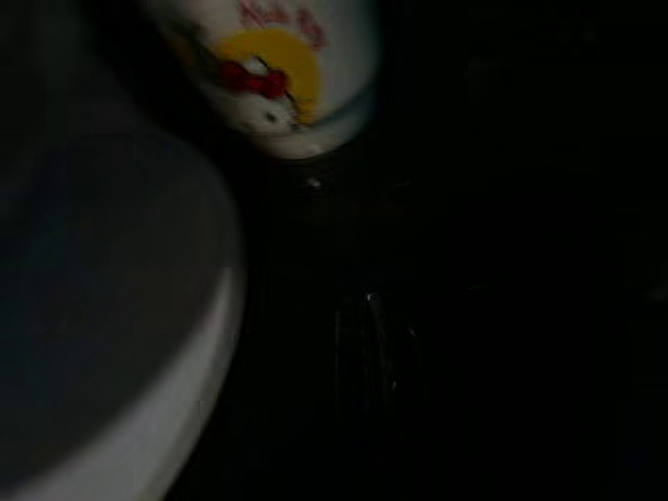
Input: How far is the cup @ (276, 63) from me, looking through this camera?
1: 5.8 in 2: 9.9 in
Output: 1
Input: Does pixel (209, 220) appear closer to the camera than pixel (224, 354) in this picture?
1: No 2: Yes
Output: 1
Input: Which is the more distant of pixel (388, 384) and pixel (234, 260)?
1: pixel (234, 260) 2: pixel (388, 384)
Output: 1
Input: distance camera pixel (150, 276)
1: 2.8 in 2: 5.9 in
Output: 2
